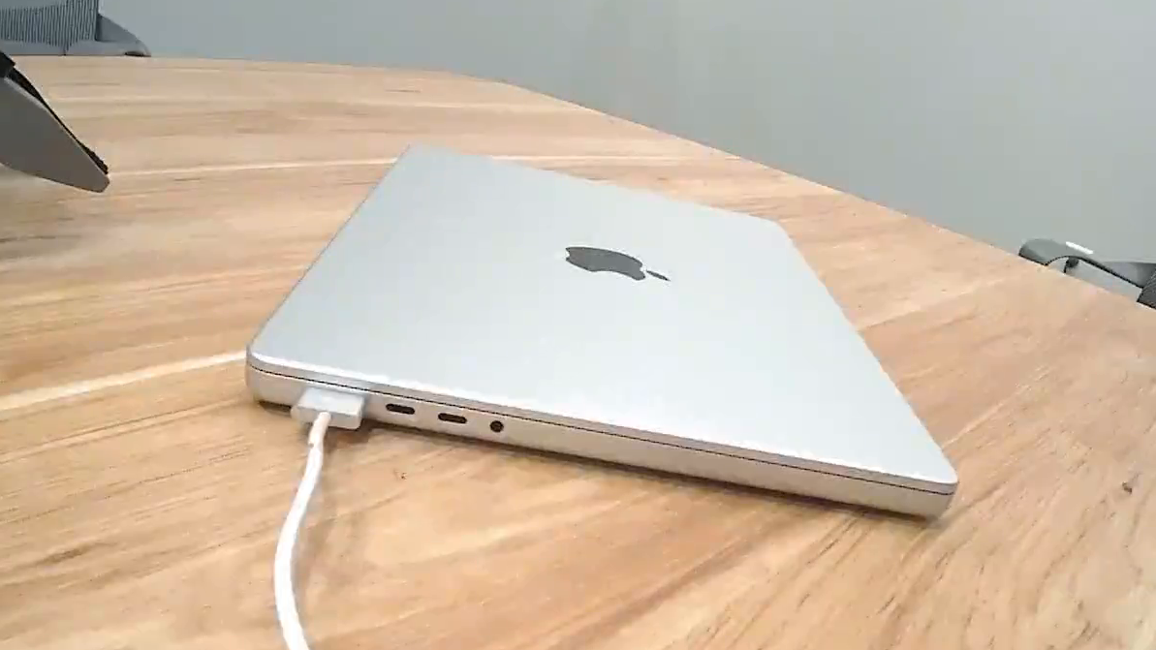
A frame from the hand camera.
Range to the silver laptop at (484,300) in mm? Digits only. 338
